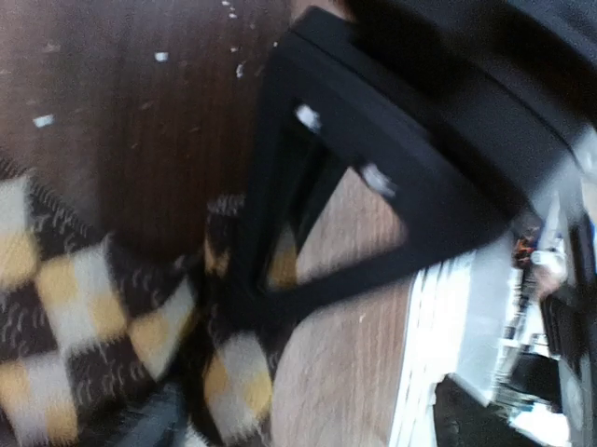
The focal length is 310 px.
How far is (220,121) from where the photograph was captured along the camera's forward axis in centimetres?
9.9

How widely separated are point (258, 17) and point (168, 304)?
0.365 feet

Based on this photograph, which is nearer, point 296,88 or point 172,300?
point 296,88

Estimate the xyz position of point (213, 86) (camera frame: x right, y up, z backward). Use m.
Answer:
(-0.032, 0.050, -0.095)

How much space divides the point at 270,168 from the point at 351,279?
3.3cm

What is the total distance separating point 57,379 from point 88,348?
0.015 m

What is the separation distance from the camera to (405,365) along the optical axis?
0.215 metres

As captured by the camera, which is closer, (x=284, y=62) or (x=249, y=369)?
(x=284, y=62)

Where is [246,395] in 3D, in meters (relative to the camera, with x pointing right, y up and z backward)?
(-0.019, -0.051, -0.088)

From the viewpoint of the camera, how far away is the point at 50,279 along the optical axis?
0.064 meters

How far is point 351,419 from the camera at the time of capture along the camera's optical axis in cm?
17.3

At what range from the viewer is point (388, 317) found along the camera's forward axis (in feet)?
0.617

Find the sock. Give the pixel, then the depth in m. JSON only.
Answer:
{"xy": [83, 307], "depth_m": 0.071}

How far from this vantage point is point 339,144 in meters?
0.060

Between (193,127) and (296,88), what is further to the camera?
(193,127)

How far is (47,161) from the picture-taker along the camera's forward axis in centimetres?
6.2

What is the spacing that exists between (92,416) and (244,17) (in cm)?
14.9

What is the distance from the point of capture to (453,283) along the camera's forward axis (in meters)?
0.265
